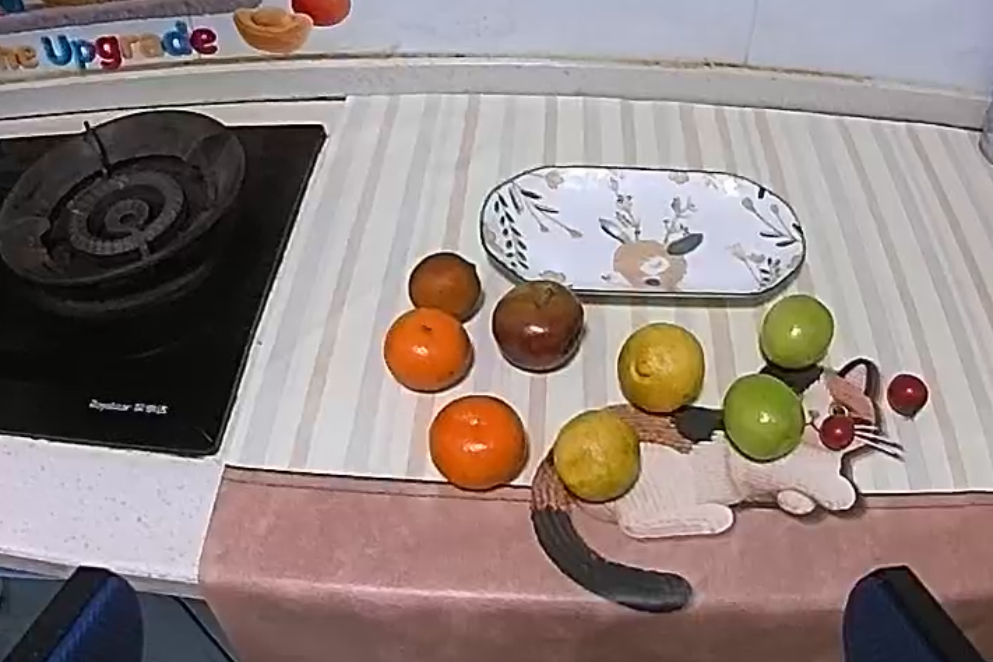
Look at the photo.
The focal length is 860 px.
Q: Would the orange at (479, 447) go between two walls 2 inches apart?
A: No
Q: narrower than 5 inches, the brown round fruit at (541, 321)?
A: Yes
Q: Give me a length estimate for the patterned dish. Use inches. A rough figure will do. Number only.
A: 11
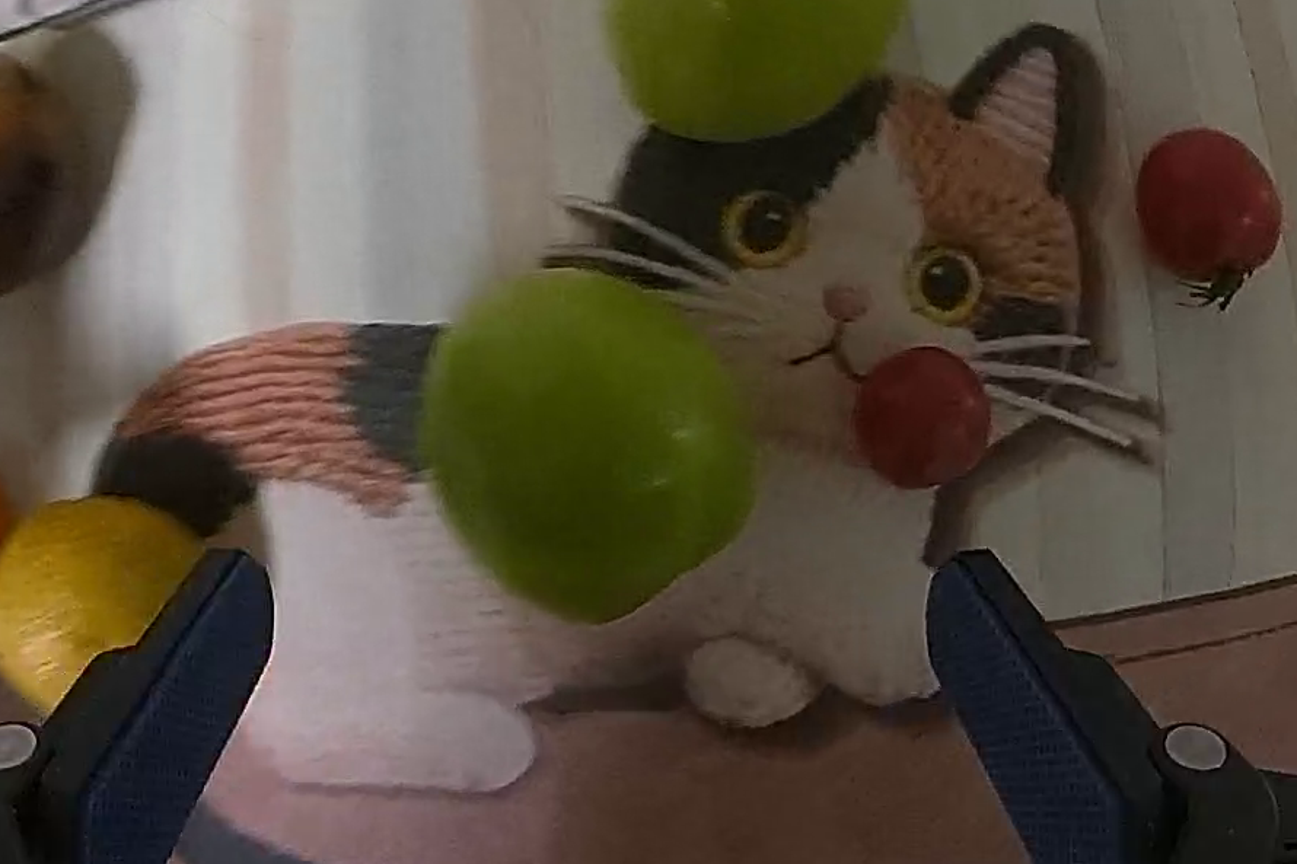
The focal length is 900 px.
Q: Would the green apple at (589, 450) go between two walls 4 inches apart?
A: Yes
